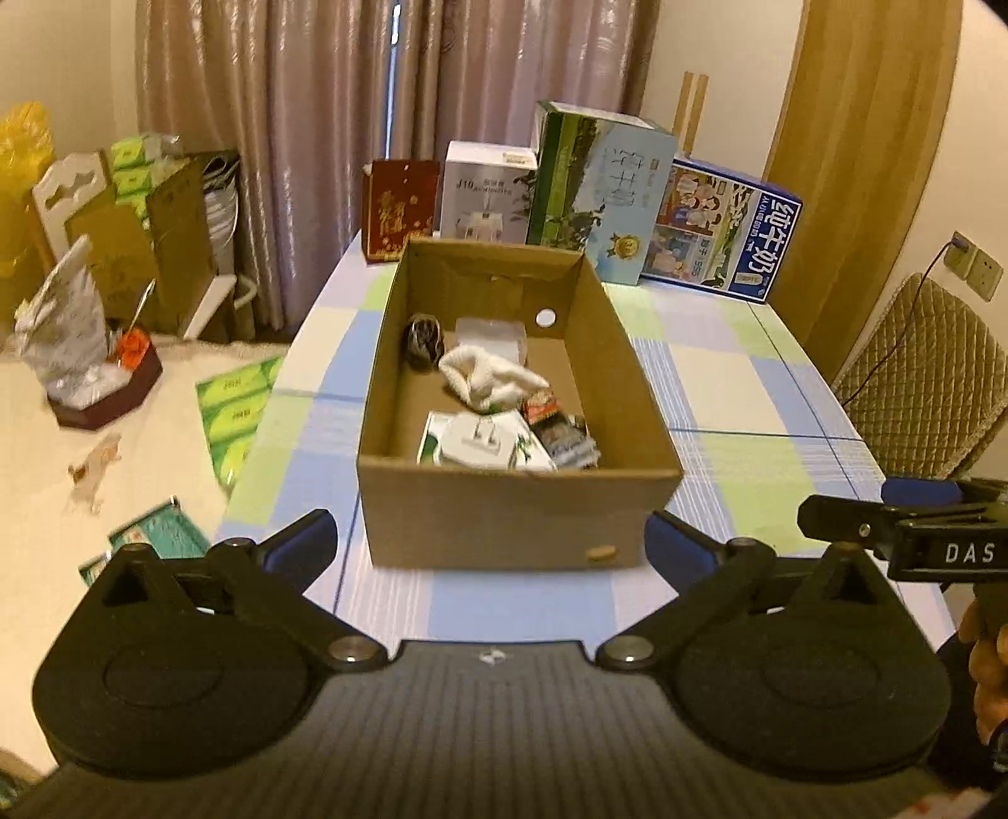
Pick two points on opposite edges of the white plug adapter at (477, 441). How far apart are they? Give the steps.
Actual size: about 6.2 cm
Edge pixels: (442, 434), (515, 450)
Apparent size = sqrt((515 - 442)^2 + (450 - 434)^2) = 75 px
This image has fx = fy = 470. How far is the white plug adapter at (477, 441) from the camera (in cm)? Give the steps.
Distance = focal length * actual size / apparent size = 470 * 6.2 / 75 = 38.9 cm
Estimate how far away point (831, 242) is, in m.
0.810
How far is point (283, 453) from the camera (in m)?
0.424
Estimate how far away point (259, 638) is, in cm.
5.6
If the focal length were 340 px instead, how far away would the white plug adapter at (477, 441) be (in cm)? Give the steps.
Distance = focal length * actual size / apparent size = 340 * 6.2 / 75 = 28.1 cm
